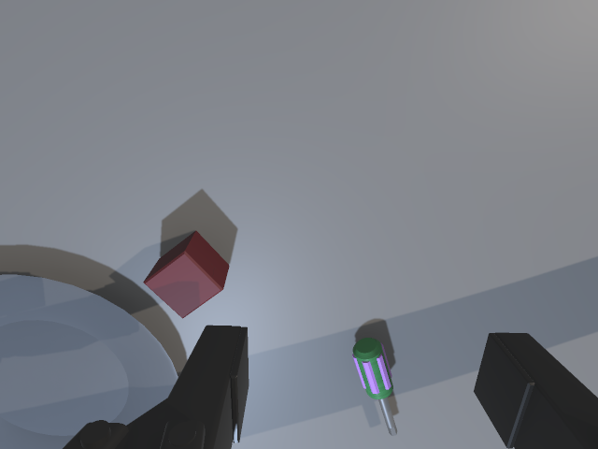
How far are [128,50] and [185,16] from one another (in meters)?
0.035

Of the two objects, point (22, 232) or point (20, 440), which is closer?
point (22, 232)

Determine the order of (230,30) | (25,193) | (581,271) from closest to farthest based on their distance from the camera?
(230,30), (25,193), (581,271)

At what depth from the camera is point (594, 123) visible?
0.215 meters

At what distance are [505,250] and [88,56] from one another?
28.0 centimetres

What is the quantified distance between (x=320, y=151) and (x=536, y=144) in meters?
0.134

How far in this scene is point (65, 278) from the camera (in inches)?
9.06

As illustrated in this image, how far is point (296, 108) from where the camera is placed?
7.91 inches

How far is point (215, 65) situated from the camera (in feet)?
0.624

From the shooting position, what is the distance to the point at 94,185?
0.688 feet

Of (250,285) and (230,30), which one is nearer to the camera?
(230,30)

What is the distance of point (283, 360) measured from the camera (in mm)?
266

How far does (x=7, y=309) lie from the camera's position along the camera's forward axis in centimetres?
22.5

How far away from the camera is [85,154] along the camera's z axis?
203mm

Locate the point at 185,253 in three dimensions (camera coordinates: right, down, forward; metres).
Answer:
(-0.063, 0.016, 0.195)

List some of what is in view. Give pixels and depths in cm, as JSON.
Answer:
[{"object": "screwdriver", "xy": [376, 375], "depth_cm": 24.8}, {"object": "plate", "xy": [71, 363], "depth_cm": 25.0}, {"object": "block", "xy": [188, 275], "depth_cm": 19.9}]

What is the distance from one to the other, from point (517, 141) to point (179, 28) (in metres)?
0.205

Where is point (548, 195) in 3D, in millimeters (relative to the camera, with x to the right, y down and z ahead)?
(163, -19, 230)
